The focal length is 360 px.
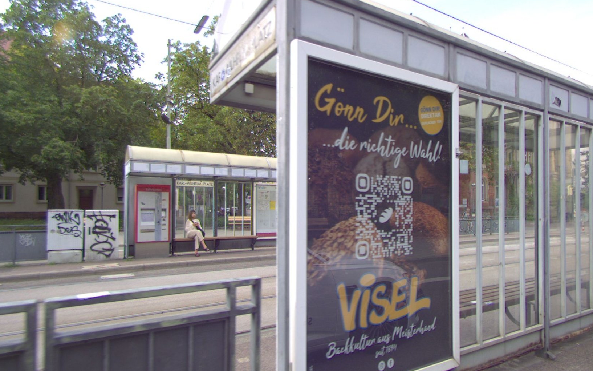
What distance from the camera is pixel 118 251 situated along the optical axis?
10252 mm

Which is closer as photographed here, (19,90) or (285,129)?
(285,129)

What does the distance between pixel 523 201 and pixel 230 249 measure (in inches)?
337

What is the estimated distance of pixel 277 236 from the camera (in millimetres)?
12634

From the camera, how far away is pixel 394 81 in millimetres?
2182

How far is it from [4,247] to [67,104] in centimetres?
1293

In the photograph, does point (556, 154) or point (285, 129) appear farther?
point (556, 154)

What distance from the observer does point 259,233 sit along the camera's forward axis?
39.8 feet

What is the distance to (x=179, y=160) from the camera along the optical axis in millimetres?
9700

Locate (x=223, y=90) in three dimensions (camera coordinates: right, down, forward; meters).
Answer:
(-0.61, -0.77, 3.07)

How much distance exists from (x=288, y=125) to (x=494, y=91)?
1.93 metres

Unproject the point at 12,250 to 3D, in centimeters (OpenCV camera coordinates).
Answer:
(-703, 155, 893)

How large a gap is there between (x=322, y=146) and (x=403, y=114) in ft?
2.18

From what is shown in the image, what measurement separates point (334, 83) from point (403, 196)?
0.82 metres

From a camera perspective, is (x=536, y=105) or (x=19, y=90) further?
(x=19, y=90)

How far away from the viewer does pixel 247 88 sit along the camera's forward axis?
10.5 feet

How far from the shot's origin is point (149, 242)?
10048 mm

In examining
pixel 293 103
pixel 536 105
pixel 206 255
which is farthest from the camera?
pixel 206 255

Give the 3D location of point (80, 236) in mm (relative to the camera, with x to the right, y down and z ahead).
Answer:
(-5746, 1317, 9579)

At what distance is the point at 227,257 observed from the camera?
9.49 meters

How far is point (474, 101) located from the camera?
2.69 meters

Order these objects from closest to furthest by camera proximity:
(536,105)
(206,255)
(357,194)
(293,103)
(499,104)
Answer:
(293,103), (357,194), (499,104), (536,105), (206,255)

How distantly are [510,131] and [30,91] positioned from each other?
77.1 feet
